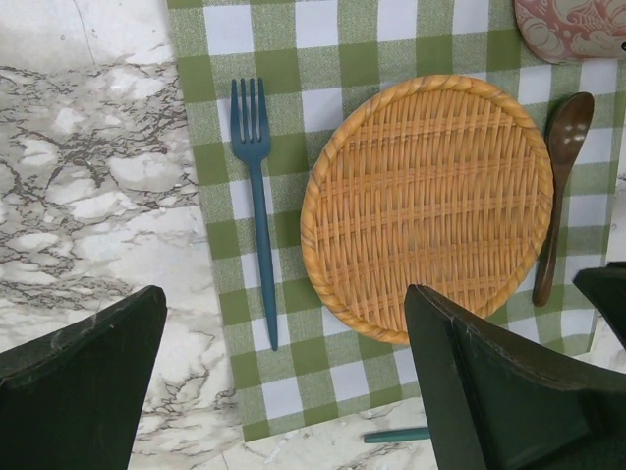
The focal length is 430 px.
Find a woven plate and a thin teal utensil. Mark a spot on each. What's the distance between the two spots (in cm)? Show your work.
Woven plate: at (429, 197), depth ≈ 28.5 cm
Thin teal utensil: at (250, 117), depth ≈ 24.9 cm
Offset in the image plane ≈ 12.3 cm
Depth offset = 28.5 − 24.9 = 3.6 cm
Straight-line distance = √(offset in the image plane² + depth offset²) = √(12.3² + 3.6²) = 12.8 cm
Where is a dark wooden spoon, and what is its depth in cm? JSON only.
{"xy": [574, 115], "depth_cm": 28.6}
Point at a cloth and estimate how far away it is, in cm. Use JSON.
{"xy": [330, 49], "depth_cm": 24.9}
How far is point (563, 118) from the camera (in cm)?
28.5
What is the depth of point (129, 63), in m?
0.230
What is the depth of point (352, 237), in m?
0.276
